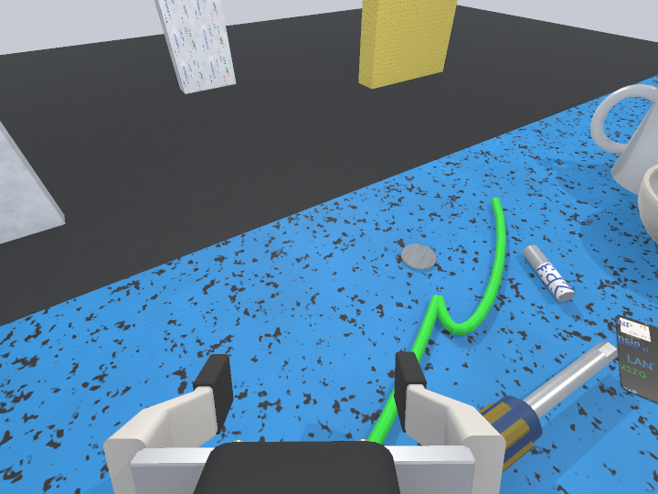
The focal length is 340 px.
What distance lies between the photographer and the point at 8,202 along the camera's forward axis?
3.963ft

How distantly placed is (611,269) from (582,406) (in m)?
0.12

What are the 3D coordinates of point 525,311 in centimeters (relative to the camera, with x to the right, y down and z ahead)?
(12.5, 4.1, 21.7)

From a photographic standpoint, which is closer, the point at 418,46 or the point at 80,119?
the point at 80,119

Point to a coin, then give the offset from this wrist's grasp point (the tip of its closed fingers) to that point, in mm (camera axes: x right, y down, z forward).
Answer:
(419, 256), offset (73, -48, 105)

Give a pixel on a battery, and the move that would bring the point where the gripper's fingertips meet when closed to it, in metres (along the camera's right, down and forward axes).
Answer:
[548, 273], offset (0.153, -0.037, 0.082)

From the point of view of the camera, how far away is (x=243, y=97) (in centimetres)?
233.0

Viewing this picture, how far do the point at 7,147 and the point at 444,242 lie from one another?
146.3 cm

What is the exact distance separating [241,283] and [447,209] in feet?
0.60

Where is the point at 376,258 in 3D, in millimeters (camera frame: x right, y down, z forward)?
(35, 8, 252)

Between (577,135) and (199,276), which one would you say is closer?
(199,276)

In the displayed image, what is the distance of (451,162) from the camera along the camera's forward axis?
1.154 feet

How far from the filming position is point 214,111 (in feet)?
7.09

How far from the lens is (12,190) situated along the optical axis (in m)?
1.19

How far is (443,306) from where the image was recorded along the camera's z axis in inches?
8.35

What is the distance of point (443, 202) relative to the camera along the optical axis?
0.30m

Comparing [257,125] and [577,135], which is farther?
[257,125]

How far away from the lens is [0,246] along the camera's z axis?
1.26 m

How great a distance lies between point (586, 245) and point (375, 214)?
0.16m
